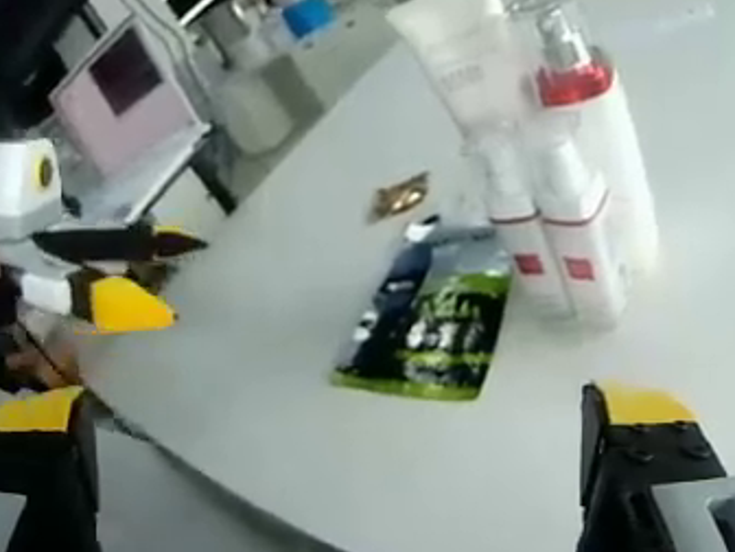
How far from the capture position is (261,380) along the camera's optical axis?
14.62 inches

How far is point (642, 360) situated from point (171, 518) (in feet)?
1.064

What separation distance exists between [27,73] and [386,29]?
2.190 m

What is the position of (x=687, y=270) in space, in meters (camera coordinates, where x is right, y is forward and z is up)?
(0.184, 0.221, -0.006)

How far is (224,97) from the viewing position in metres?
3.484

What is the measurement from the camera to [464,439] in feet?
0.776

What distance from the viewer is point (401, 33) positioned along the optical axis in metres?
0.215

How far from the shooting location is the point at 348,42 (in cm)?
259.7

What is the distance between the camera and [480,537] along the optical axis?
189mm

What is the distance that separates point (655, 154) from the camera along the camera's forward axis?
298 millimetres

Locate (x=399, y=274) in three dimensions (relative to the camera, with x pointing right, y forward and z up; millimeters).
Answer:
(26, 375, 1)

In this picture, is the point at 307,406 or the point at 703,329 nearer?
the point at 703,329

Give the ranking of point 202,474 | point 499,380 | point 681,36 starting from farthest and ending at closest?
point 681,36 → point 202,474 → point 499,380

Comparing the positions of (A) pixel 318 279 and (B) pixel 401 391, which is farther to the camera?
(A) pixel 318 279

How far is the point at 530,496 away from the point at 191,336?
1.341 feet

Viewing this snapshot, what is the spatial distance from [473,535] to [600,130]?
0.196 meters

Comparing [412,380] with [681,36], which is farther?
[681,36]

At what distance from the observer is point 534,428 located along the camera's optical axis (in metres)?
0.218

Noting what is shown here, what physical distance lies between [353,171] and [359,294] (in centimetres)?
26.1

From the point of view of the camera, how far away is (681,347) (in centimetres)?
19.5

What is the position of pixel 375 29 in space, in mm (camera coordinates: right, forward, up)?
(61, 2436, 1427)

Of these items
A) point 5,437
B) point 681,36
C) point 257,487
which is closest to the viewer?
point 5,437

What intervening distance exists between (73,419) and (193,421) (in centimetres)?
31.5
